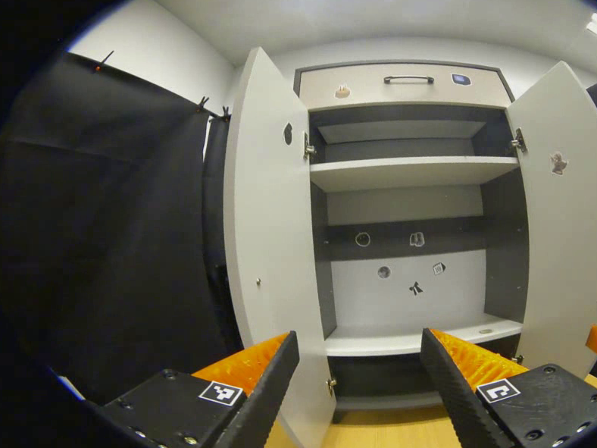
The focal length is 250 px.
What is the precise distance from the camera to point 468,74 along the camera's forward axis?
1.206ft

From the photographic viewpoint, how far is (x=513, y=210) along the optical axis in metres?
0.388

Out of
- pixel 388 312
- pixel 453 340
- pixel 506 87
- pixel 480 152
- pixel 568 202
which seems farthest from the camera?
pixel 388 312

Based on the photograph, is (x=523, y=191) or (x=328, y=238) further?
(x=328, y=238)

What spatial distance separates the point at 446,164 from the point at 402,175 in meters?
0.112

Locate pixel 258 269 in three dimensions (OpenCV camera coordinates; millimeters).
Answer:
(-46, 57, 267)

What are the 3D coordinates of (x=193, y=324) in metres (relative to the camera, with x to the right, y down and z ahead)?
(-0.439, 0.428, 0.819)

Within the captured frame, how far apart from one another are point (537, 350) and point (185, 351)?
1076mm

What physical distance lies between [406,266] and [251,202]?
540mm

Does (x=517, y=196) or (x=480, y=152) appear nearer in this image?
(x=517, y=196)

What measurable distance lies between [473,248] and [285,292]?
1.913 ft

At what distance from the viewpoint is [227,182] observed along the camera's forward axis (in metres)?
0.240

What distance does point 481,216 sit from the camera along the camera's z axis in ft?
1.871

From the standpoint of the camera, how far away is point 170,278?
2.615 feet

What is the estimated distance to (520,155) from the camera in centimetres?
31.7

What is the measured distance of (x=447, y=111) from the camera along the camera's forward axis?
0.413 m

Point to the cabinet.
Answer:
[411, 180]

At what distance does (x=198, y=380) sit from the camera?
77 millimetres
